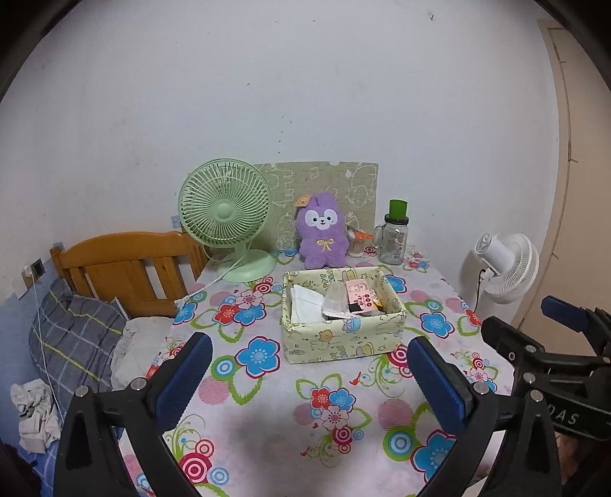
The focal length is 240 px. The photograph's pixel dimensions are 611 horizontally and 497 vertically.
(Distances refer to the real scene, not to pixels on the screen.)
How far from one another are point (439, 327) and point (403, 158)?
529mm

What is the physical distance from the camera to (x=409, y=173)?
0.681 meters

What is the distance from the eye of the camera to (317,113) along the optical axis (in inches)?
22.88

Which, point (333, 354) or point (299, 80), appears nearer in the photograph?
point (333, 354)

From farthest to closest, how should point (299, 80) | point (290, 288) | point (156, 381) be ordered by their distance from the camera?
point (299, 80), point (290, 288), point (156, 381)

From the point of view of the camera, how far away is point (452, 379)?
7.1cm

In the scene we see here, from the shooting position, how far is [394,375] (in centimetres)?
35.1

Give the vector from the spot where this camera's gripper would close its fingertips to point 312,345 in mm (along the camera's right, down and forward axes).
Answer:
(8, 85, 218)

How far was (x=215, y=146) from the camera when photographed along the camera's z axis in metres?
0.606

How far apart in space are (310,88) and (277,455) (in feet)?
2.726

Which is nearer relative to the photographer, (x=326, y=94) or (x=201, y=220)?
(x=201, y=220)

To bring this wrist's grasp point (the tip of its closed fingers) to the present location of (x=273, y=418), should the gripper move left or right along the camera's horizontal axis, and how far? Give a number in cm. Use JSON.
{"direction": "left", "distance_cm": 5.0}

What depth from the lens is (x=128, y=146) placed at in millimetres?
548

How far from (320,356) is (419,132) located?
718 mm

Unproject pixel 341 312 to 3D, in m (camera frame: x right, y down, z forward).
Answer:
(0.056, 0.075, 0.388)

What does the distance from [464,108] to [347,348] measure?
34.60 inches

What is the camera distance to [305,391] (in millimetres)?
336

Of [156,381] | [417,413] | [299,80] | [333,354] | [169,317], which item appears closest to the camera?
[156,381]

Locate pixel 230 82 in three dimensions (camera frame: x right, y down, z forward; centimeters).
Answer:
(-22.9, -54.7, 50.4)

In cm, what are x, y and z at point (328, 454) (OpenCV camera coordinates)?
(2.8, 25.1, 24.2)

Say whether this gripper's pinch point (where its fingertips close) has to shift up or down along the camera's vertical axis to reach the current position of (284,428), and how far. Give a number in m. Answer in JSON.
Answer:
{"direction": "down", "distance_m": 0.196}

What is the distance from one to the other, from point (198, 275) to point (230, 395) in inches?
21.16

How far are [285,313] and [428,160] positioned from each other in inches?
26.95

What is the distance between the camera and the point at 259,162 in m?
0.645

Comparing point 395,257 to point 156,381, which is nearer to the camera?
point 156,381

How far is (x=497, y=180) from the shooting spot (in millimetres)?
681

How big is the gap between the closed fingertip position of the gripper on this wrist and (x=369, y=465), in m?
0.255
